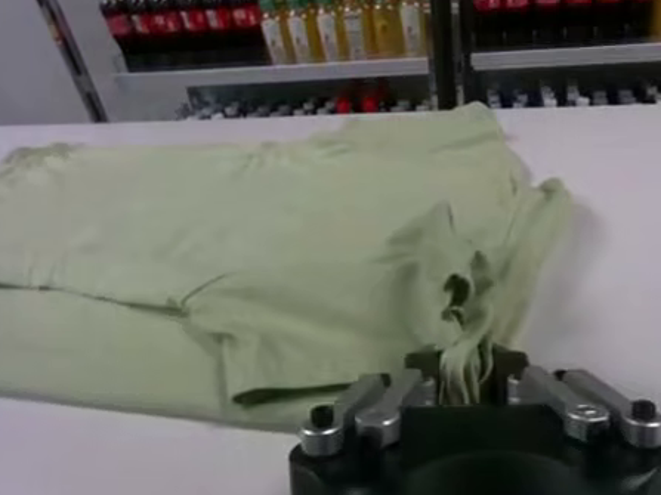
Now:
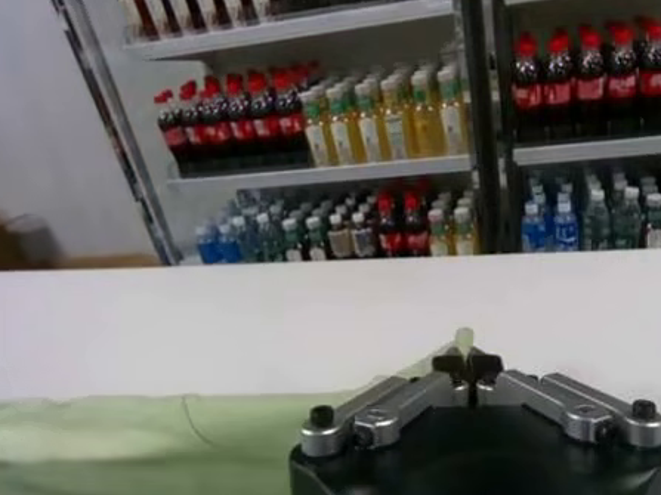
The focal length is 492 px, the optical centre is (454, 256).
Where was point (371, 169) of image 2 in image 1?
[330, 69]
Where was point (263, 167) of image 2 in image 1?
[217, 63]
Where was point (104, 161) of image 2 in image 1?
[38, 60]
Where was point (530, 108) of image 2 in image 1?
[488, 11]
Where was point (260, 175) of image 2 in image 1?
[214, 71]
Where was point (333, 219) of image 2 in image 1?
hidden
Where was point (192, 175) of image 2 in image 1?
[141, 68]
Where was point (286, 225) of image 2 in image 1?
hidden
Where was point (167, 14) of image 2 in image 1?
out of view
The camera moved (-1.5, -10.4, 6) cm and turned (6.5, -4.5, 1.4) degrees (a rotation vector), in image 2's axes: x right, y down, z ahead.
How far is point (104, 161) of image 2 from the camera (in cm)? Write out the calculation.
Same point in image 1: (38, 60)
Lens distortion: small
Corrected for the turn = (38, 60) rotated by (-6.5, 4.5, -1.4) degrees = (109, 140)
Disparity in y = 140 − 161 = -21 px
Pixels from centre = 140 − 256 = -116 px
Depth = (focal length × move down − pixels from centre × move ahead) / disparity = (492 × (-10.4) − (-116) × 6) / (-21) = (-5116.8 − (-696)) / (-21) = -4420.8 / (-21) = 210.5 cm
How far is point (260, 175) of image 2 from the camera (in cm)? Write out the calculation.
Same point in image 1: (214, 71)
Lens distortion: small
Corrected for the turn = (214, 71) rotated by (-6.5, 4.5, -1.4) degrees = (264, 142)
Disparity in y = 142 − 175 = -33 px
Pixels from centre = 142 − 256 = -114 px
Depth = (focal length × move down − pixels from centre × move ahead) / disparity = (492 × (-10.4) − (-114) × 6) / (-33) = (-5116.8 − (-684)) / (-33) = -4432.8 / (-33) = 134.3 cm
